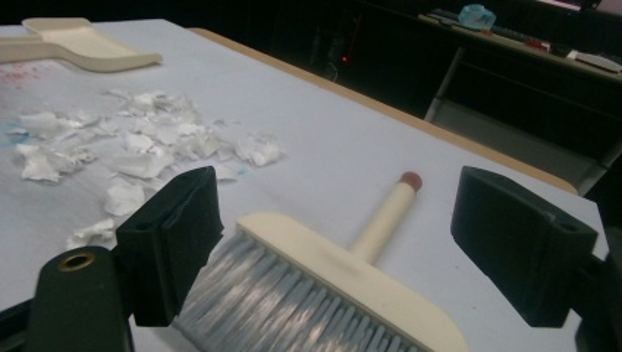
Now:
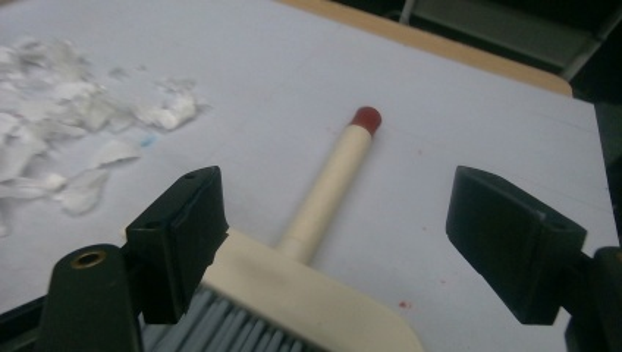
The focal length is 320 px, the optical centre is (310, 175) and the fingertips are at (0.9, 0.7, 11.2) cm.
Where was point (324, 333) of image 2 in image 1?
[388, 312]
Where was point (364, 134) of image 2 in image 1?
[410, 190]
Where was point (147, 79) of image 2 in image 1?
[241, 130]
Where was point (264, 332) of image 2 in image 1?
[339, 307]
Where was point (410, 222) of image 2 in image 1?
[445, 260]
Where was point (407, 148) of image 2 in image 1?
[442, 209]
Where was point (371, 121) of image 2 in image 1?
[415, 182]
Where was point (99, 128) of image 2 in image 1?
[208, 156]
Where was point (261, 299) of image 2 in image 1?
[339, 280]
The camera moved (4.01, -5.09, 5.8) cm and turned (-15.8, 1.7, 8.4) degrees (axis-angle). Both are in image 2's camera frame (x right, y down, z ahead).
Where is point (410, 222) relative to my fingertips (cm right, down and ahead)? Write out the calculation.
Same point in image 1: (445, 260)
Lens distortion: small
Corrected for the turn = (445, 260) rotated by (15.8, -1.7, -8.4) degrees = (435, 151)
Disparity in y = 151 - 222 = -71 px
Pixels from centre = 151 - 175 = -24 px
Depth = (focal length * move down - pixels from centre * move ahead) / disparity = (320 * (-5.09) - (-24) * 5.8) / (-71) = (-1628.8 - (-139.2)) / (-71) = -1489.6 / (-71) = 21.0 cm
Right of the camera = (x - centre x) * depth / focal length = (410 - 310) * 21.0 / 320 = 6.6 cm
Down from the camera = (y - centre y) * depth / focal length = (222 - 175) * 21.0 / 320 = 3.1 cm
From the fingertips = (right, down, depth) - fingertips = (6.6, 3.1, 21.0) - (0.9, 0.7, 11.2) = (5.7, 2.4, 9.8) cm
Would closing now pinch that exact spot? no
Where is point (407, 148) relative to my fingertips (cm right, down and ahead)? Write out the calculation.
Same point in image 1: (442, 209)
Lens distortion: small
Corrected for the turn = (442, 209) rotated by (15.8, -1.7, -8.4) degrees = (430, 101)
Disparity in y = 101 - 148 = -47 px
Pixels from centre = 101 - 175 = -74 px
Depth = (focal length * move down - pixels from centre * move ahead) / disparity = (320 * (-5.09) - (-74) * 5.8) / (-47) = (-1628.8 - (-429.2)) / (-47) = -1199.6 / (-47) = 25.5 cm
Right of the camera = (x - centre x) * depth / focal length = (407 - 310) * 25.5 / 320 = 7.7 cm
Down from the camera = (y - centre y) * depth / focal length = (148 - 175) * 25.5 / 320 = -2.2 cm
From the fingertips = (right, down, depth) - fingertips = (7.7, -2.2, 25.5) - (0.9, 0.7, 11.2) = (6.8, -2.9, 14.3) cm
Would closing now pinch that exact spot? no
